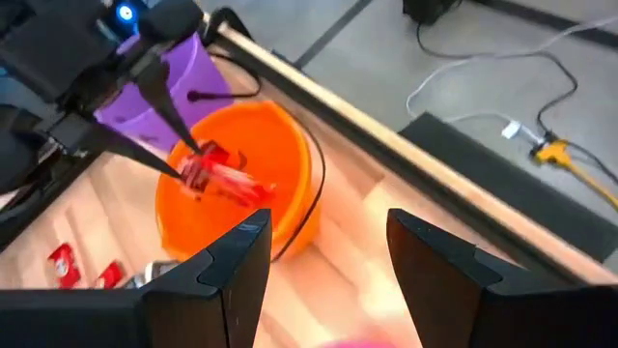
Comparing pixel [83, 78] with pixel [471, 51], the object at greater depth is pixel [471, 51].
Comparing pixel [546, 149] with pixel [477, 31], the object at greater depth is pixel [477, 31].
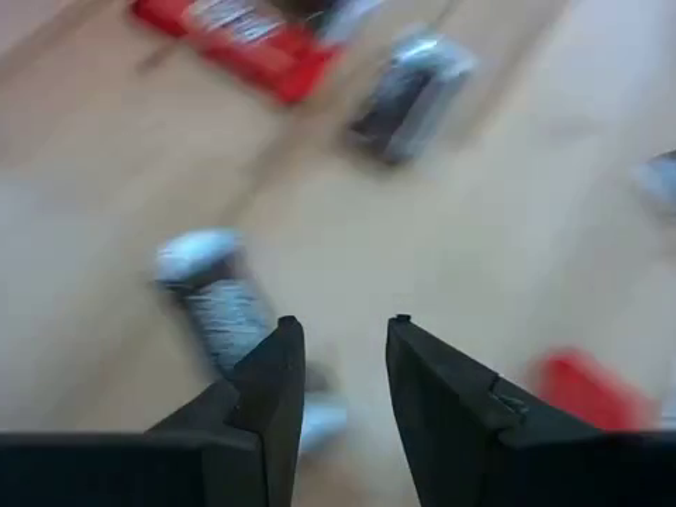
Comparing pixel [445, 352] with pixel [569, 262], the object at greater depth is pixel [569, 262].
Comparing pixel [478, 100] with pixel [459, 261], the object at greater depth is pixel [478, 100].
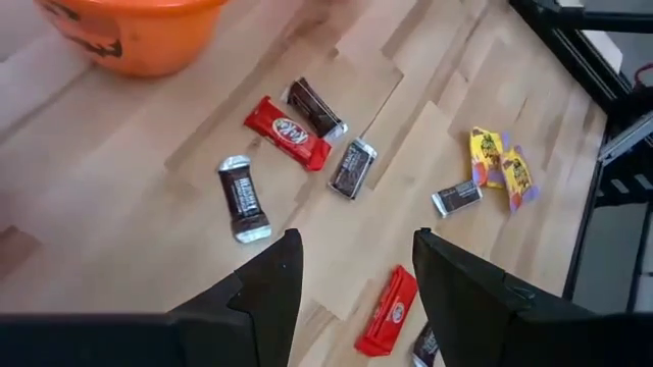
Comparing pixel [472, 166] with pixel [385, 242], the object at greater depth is pixel [472, 166].
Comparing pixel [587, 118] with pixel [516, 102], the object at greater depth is pixel [587, 118].
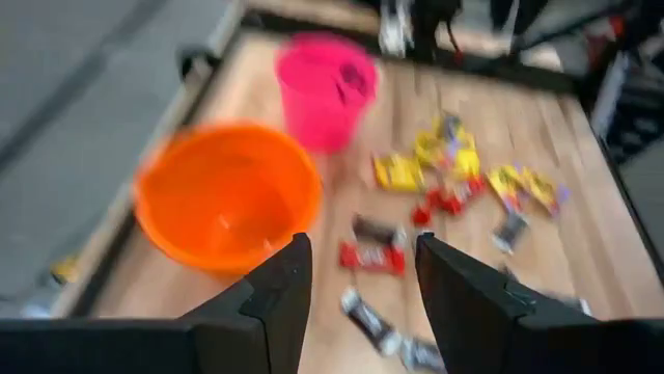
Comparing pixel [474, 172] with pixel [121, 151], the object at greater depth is pixel [121, 151].
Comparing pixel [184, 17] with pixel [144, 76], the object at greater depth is pixel [184, 17].
